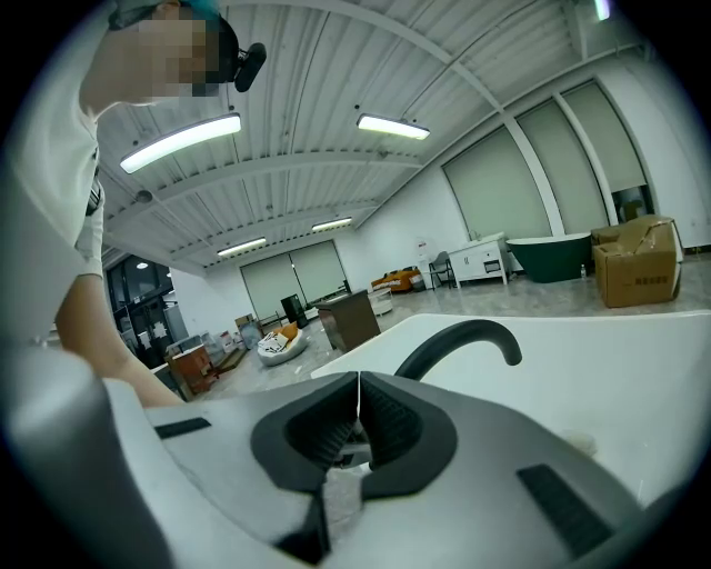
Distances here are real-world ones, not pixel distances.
Distance from the spot at pixel (213, 266) to the spot at pixel (300, 373)? Use a full sentence. The vector from the spot at pixel (300, 373) to the spot at pixel (213, 266) has a length of 4.51 metres.
Where in the image can you see the spout? Not visible? Then just say "unknown". (462, 340)
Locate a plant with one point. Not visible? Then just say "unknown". unknown
Distance of the spot at pixel (312, 268) relative to the spot at pixel (217, 276)? Use a full sentence. In the real scene, the spot at pixel (217, 276) and the spot at pixel (312, 268) are separated by 2.99 metres, point to point.
